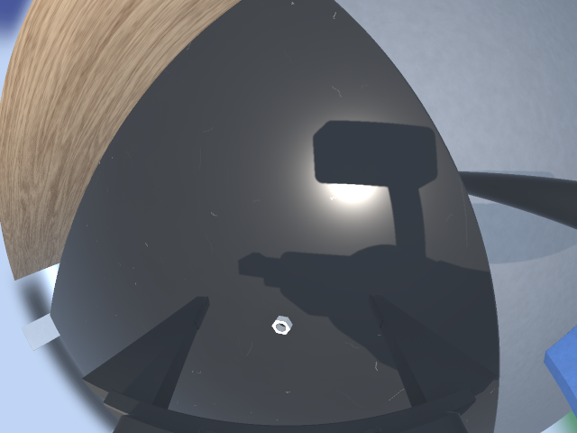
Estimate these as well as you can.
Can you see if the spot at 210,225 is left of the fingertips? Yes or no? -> Yes.
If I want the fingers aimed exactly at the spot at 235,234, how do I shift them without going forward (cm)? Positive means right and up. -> [-4, 0]
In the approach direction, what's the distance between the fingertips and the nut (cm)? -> 5
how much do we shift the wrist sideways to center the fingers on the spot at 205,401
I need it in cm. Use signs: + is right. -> -12
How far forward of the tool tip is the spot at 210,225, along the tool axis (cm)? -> 8
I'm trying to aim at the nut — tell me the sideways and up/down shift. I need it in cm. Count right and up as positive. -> [-1, -7]
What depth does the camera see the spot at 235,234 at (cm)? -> 16
